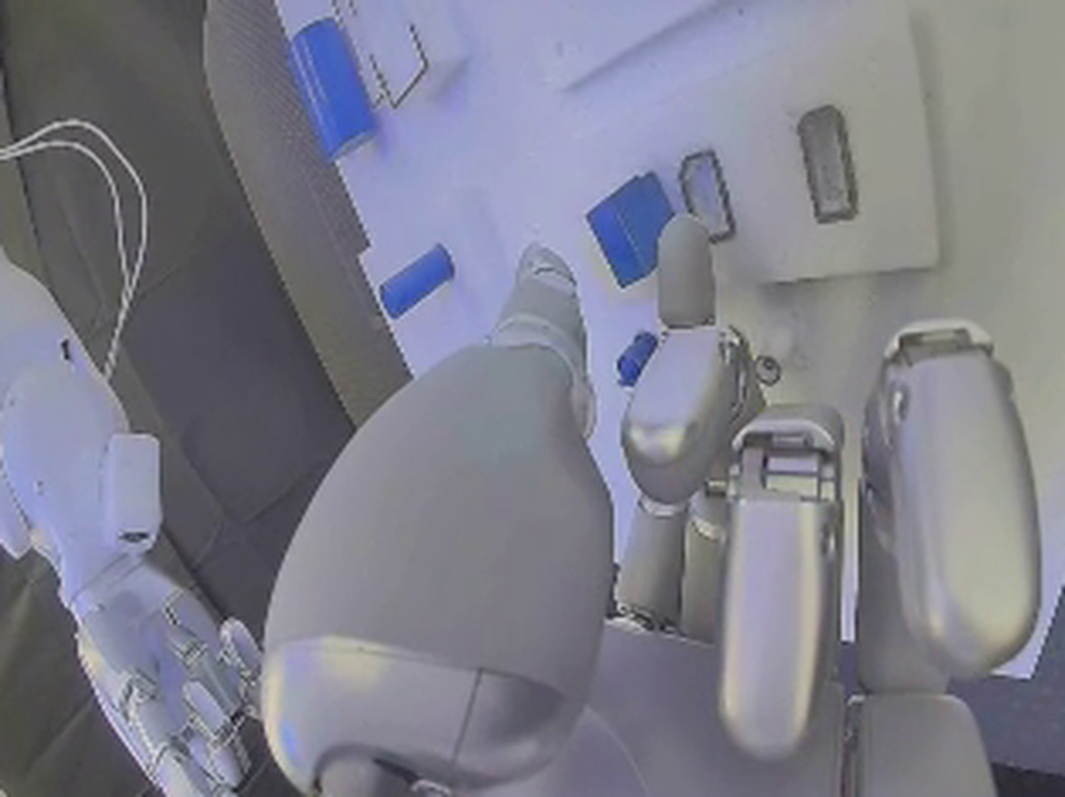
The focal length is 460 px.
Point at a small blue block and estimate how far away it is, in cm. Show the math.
Location: (629, 225)
Edges: (602, 246), (669, 213)
Apparent span = √((669 - 602)² + (246 - 213)²) = 75 px
Actual span ≈ 2.2 cm
Depth = focal length · actual span / apparent span = 460 · 2.2 / 75 = 13.5 cm
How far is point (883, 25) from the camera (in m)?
0.080
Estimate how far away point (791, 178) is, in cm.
11.1
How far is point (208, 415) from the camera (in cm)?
77.3
